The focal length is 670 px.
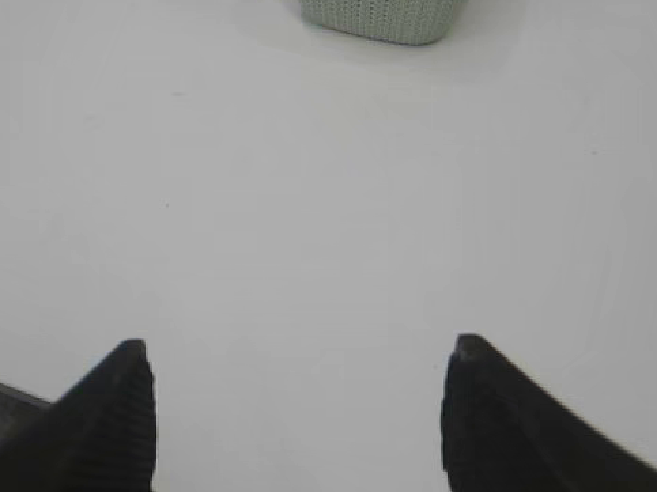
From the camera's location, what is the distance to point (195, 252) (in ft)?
1.31

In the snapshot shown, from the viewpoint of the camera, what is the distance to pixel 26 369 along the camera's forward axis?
35.0 centimetres

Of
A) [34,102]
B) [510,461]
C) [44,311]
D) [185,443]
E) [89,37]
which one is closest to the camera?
[510,461]

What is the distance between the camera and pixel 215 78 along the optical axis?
0.49 metres

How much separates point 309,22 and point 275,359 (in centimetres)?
29.7

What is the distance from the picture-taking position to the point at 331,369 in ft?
1.18

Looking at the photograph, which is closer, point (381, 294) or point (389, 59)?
point (381, 294)

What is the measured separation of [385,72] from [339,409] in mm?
267

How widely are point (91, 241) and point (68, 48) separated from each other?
0.622 ft

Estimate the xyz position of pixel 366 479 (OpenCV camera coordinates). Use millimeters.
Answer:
(18, 112, 328)

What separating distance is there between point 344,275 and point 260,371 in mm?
77

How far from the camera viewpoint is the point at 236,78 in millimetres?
491

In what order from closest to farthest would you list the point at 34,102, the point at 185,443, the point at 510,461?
the point at 510,461 < the point at 185,443 < the point at 34,102

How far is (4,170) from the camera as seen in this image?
429mm

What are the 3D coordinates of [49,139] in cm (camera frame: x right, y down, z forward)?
(-19.0, -7.3, 44.6)

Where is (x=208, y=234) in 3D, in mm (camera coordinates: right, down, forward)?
(-73, -7, 407)

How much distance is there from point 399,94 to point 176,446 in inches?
11.45

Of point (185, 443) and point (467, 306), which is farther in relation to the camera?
point (467, 306)

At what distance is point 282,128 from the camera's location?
0.46 meters

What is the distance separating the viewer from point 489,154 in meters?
0.46

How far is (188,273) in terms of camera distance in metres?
0.39

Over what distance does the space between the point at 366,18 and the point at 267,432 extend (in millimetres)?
318

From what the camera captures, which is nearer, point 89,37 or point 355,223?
point 355,223
